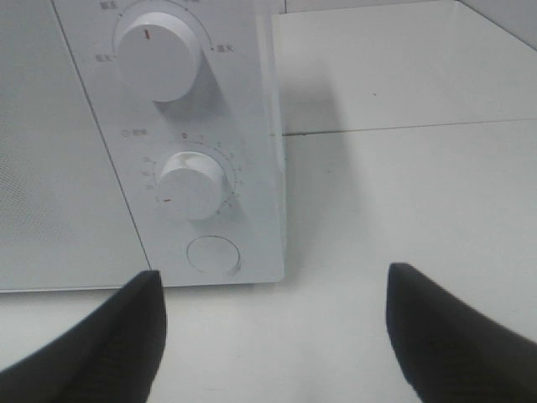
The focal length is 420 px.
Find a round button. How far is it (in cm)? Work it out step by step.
Pixel: (212, 253)
Edges: (187, 255), (240, 255)
Size in pixels = 240 - 187 = 53 px
Real size ≈ 3.6 cm
Depth = focal length * real size / size in pixels = 420 * 3.6 / 53 = 28.5 cm
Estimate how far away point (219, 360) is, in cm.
26.7
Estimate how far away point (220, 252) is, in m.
0.280
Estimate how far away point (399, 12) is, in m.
1.020
